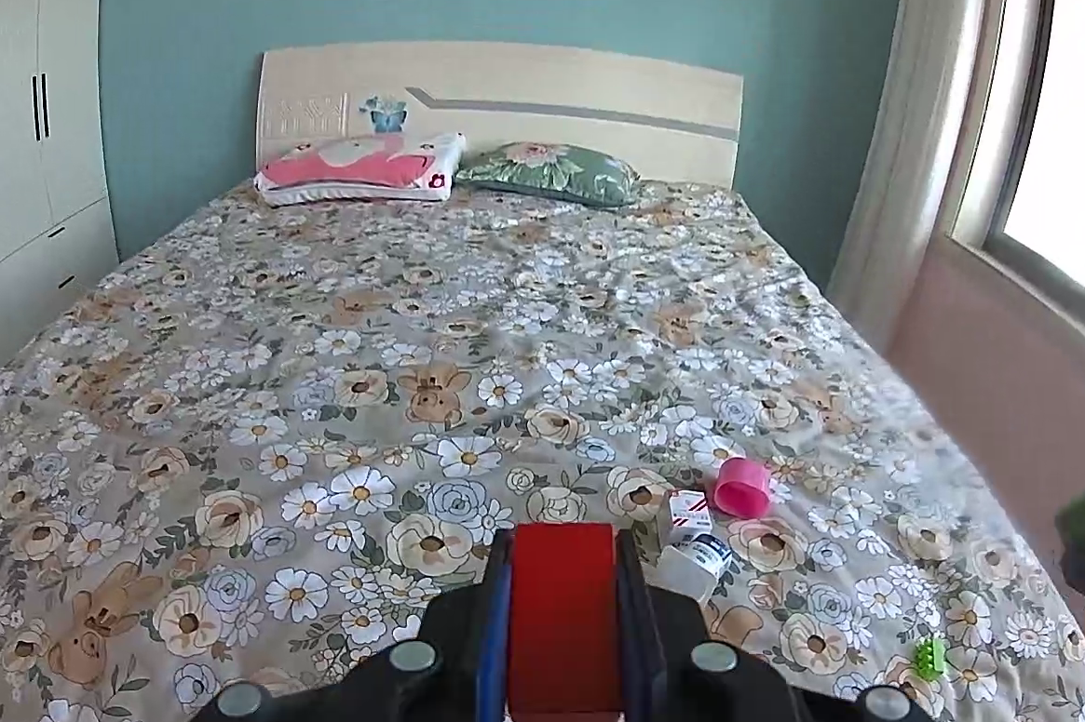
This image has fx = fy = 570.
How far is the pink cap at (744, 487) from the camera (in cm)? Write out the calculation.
Physical size ~ 6.9 cm
Edge pixels: (734, 515), (754, 461)
Apparent size = sqrt((754 - 734)**2 + (515 - 461)**2) = 58 px
Depth = focal length * physical size / apparent size = 570 * 6.9 / 58 = 67.8 cm
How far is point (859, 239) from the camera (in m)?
1.900
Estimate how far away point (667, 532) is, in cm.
58.7
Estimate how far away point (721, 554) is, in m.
0.545
